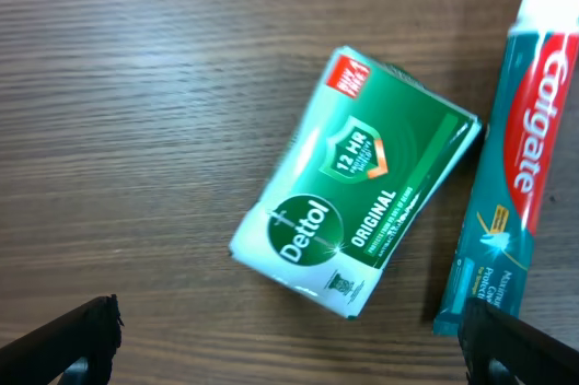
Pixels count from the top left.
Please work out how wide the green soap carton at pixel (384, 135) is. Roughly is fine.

5 cm

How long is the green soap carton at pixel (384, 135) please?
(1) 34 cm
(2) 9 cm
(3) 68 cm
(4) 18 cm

2

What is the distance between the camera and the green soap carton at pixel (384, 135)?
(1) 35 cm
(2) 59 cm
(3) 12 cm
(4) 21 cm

3

